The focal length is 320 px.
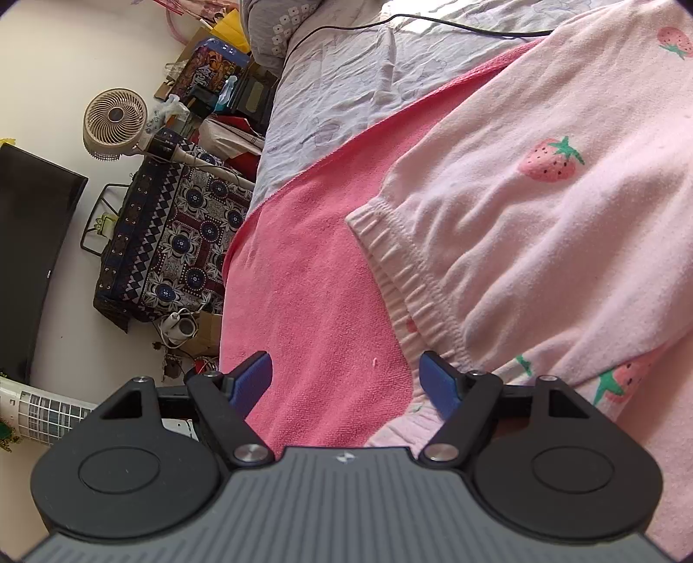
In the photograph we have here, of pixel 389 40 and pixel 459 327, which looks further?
pixel 389 40

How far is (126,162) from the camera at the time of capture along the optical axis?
48.65 inches

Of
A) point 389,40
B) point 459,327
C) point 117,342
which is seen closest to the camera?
point 459,327

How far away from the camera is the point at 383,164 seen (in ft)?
0.750

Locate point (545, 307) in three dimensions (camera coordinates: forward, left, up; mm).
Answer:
(118, -82, -11)

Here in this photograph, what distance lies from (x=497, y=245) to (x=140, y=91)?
209.1cm

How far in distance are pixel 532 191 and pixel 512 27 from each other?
18.0cm

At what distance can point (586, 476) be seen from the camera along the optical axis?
4.3 cm

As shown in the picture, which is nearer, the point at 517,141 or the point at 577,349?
the point at 577,349

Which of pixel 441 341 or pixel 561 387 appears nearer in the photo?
pixel 561 387

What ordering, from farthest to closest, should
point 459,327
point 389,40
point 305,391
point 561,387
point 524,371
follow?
point 389,40
point 305,391
point 459,327
point 524,371
point 561,387

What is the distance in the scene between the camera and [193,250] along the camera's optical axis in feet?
3.829

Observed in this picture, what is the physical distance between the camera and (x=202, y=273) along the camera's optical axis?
1179 millimetres

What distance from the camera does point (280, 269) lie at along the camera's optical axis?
0.256 m

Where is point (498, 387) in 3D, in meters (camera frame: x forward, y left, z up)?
(0.088, -0.045, -0.032)

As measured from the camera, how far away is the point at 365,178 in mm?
238

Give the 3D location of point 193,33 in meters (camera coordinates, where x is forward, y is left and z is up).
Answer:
(1.580, 1.085, 1.730)

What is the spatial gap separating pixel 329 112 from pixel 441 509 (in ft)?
1.178

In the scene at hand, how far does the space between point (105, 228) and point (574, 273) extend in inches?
52.31

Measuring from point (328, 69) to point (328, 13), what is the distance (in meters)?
0.263

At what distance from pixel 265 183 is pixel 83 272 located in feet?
3.944

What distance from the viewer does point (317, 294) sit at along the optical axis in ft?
0.728

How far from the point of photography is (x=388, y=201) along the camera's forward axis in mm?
200
